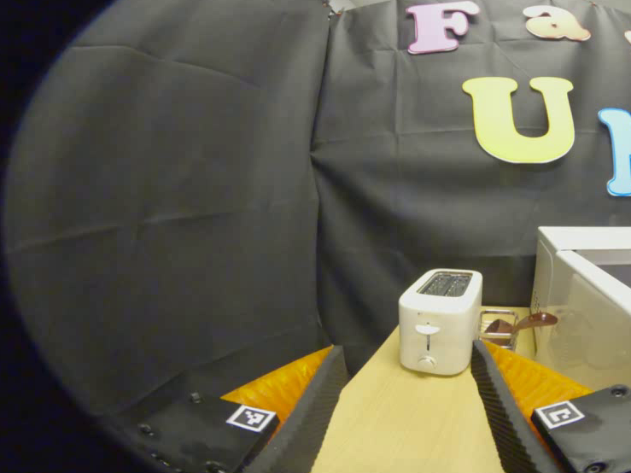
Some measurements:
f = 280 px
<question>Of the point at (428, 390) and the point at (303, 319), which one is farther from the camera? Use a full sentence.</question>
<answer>Comparing the point at (428, 390) and the point at (303, 319), the more distant object is the point at (303, 319).</answer>
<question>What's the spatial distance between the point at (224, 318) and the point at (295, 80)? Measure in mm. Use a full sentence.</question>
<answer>The actual distance between the point at (224, 318) and the point at (295, 80) is close to 821 millimetres.</answer>
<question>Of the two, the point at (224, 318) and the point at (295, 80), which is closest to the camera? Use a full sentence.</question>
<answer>Looking at the point at (224, 318) and the point at (295, 80), the camera sits closer to the point at (224, 318).</answer>
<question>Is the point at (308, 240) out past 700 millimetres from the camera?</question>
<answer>Yes</answer>
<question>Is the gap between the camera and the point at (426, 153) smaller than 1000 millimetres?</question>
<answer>Yes</answer>
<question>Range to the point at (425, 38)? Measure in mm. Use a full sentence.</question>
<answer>The z-distance from the camera to the point at (425, 38) is 682 millimetres.</answer>
